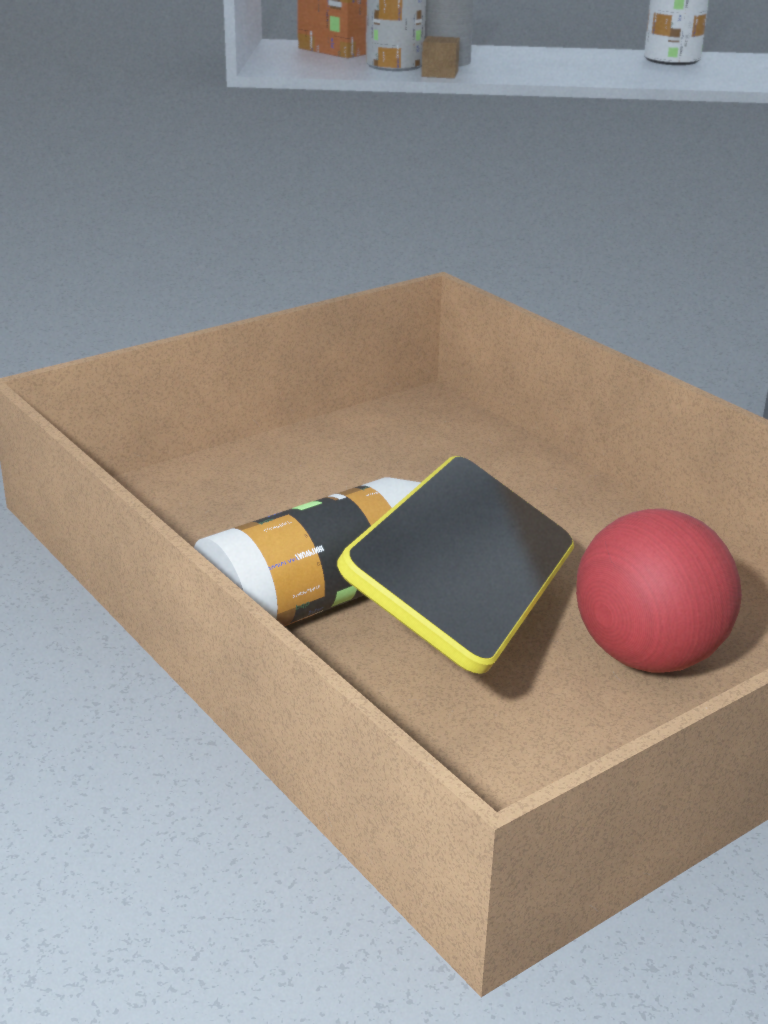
How far back from the lens is the spot at pixel <64, 425> in cm? Tell me briefly.
Roughly 71.0cm from the viewpoint.

What's the distance to the phone at <459, 562> from the camera position in cm? Tell me briefly.
It's about 57.1cm away.

how far away is the spot at pixel <467, 625> from the camera in this shot
(Unit: cm) Tell me briefly.
I'd say 53.3cm.

